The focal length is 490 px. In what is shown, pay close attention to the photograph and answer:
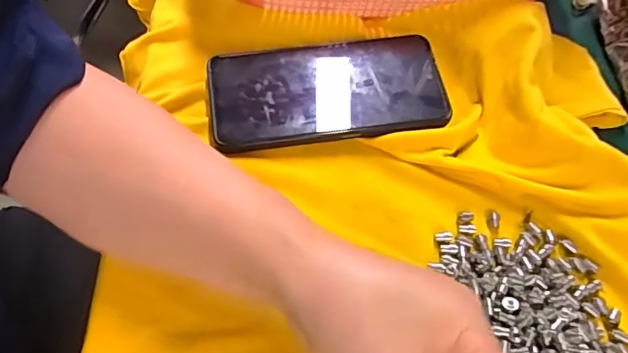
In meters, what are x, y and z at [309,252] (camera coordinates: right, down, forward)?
(-0.003, 0.033, 0.217)

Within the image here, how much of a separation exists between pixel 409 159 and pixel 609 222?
0.412 feet

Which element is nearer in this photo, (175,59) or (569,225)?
(569,225)

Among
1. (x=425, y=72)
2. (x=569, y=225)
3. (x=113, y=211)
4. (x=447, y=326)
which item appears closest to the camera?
(x=447, y=326)

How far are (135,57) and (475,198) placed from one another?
0.870 feet

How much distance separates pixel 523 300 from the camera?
0.947ft

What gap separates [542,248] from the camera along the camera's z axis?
0.32m

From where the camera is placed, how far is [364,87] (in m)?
0.35

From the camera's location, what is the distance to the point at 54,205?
10.14 inches

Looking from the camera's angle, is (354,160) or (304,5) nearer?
(354,160)

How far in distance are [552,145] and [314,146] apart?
149 mm

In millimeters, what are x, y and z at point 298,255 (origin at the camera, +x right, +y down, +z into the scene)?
(-8, 35, 215)

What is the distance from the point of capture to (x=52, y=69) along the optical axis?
0.24 meters

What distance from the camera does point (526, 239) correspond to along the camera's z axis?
1.047 feet

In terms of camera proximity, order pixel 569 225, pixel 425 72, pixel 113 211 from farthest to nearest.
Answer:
pixel 425 72, pixel 569 225, pixel 113 211

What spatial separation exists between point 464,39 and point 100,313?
303 mm

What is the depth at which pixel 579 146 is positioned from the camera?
0.32 metres

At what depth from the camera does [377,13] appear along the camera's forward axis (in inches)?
15.55

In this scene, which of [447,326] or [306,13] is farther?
[306,13]

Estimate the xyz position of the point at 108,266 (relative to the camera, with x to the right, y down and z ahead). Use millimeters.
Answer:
(-119, 51, 273)

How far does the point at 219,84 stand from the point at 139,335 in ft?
0.56

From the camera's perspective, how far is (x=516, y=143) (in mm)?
341

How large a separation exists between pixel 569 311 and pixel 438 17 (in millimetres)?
222
